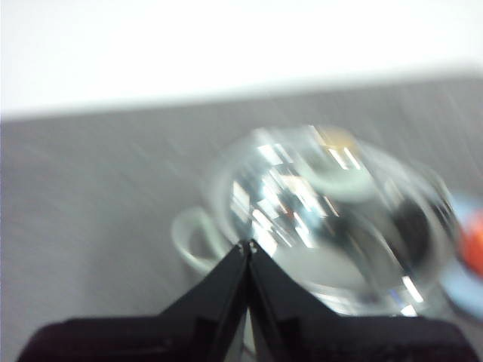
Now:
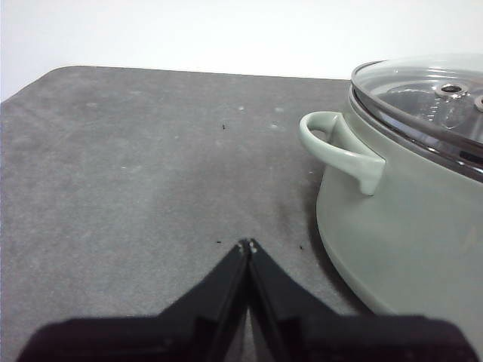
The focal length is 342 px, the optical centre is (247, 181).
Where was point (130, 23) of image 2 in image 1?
[27, 82]
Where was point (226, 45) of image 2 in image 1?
[127, 89]
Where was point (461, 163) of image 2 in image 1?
hidden
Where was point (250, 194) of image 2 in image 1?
[164, 255]
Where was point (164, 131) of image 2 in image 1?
[81, 200]
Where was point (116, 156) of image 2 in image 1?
[41, 239]
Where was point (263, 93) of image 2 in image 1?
[168, 135]
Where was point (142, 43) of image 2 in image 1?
[42, 98]
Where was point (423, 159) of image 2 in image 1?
hidden
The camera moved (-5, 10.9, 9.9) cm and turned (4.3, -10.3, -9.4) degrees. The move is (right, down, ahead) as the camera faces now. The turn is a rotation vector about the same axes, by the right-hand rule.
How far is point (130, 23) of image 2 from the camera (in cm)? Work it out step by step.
Same point in image 1: (27, 82)
Lens distortion: small
Corrected for the turn = (27, 82) rotated by (-4.3, 10.3, 9.4) degrees = (123, 90)
Disparity in y = 90 - 23 = 67 px
Pixels from centre = 90 - 181 = -91 px
Depth = (focal length * move down - pixels from centre * move ahead) / disparity = (342 * 10.9 - (-91) * 9.9) / 67 = (3727.8 - (-900.9)) / 67 = 4628.7 / 67 = 69.1 cm
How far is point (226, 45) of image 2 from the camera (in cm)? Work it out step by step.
Same point in image 1: (127, 89)
Lens distortion: small
Corrected for the turn = (127, 89) rotated by (-4.3, 10.3, 9.4) degrees = (207, 107)
Disparity in y = 107 - 45 = 62 px
Pixels from centre = 107 - 181 = -74 px
Depth = (focal length * move down - pixels from centre * move ahead) / disparity = (342 * 10.9 - (-74) * 9.9) / 62 = (3727.8 - (-732.6)) / 62 = 4460.4 / 62 = 71.9 cm
